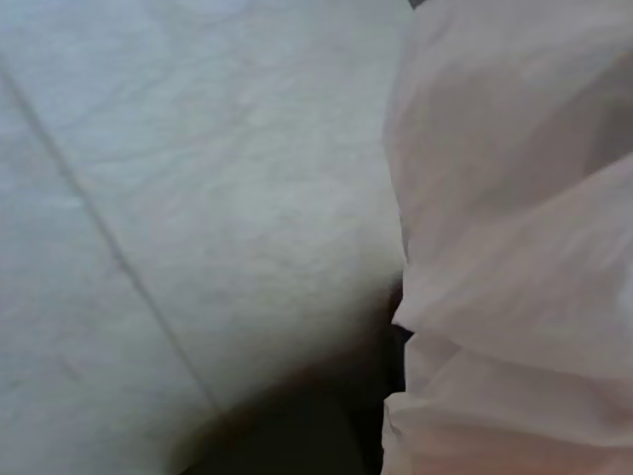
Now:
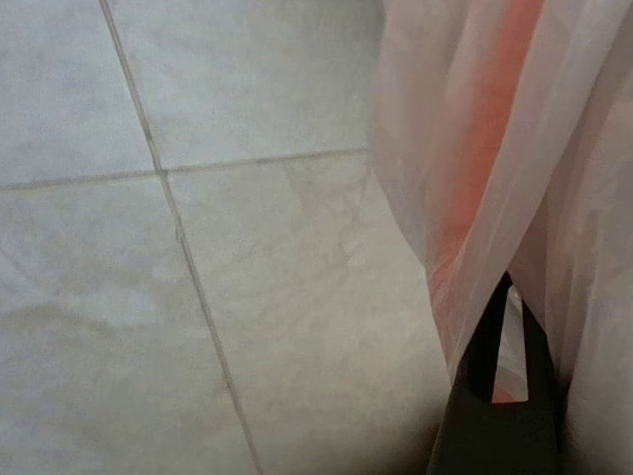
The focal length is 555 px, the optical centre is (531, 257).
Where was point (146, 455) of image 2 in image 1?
[39, 341]
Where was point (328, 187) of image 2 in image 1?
[200, 16]
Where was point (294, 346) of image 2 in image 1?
[195, 220]
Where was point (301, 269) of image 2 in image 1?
[185, 126]
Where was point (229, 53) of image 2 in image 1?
out of view
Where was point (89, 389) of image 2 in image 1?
out of view
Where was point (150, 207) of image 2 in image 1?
out of view
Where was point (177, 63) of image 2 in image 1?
out of view
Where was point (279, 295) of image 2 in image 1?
[164, 158]
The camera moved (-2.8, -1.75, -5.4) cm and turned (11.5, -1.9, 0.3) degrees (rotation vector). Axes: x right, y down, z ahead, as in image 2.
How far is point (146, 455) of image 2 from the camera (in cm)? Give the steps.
Same point in image 1: (39, 341)
Lens distortion: small
Without the rotation = (39, 341) rotated by (-11.5, 1.9, -0.3) degrees = (47, 459)
Shift in x = 47 - 146 = -99 px
Pixels from centre = 47 - 531 = -484 px
Depth = (focal length * move right - pixels from centre * move ahead) / shift = (555 * (-2.8) - (-484) * (-5.4)) / (-99) = (-1554 - 2613.6) / (-99) = -4167.6 / (-99) = 42.1 cm
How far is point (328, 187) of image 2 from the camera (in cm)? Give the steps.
Same point in image 1: (200, 16)
Lens distortion: small
Without the rotation = (200, 16) rotated by (-11.5, 1.9, -0.3) degrees = (243, 144)
Shift in x = 243 - 328 = -85 px
Pixels from centre = 243 - 531 = -288 px
Depth = (focal length * move right - pixels from centre * move ahead) / shift = (555 * (-2.8) - (-288) * (-5.4)) / (-85) = (-1554 - 1555.2) / (-85) = -3109.2 / (-85) = 36.6 cm
